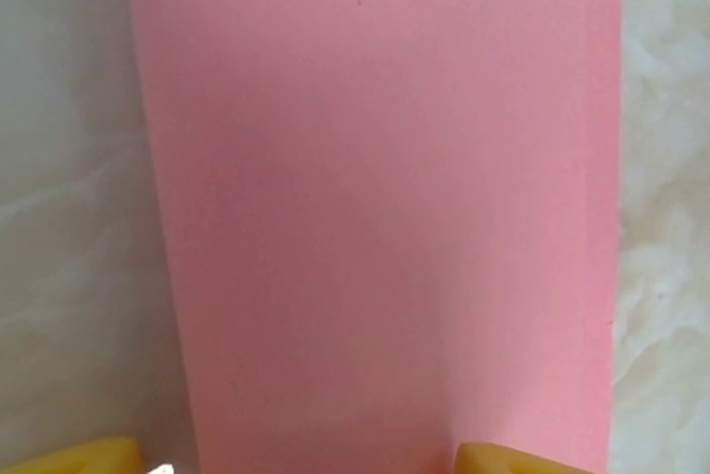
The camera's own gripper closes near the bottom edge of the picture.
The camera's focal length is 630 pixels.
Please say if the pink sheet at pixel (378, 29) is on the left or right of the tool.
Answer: I'd say right.
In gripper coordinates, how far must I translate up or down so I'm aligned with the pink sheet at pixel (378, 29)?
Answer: The gripper should go 6.0 centimetres up.
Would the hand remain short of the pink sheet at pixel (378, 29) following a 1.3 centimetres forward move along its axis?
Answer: Yes
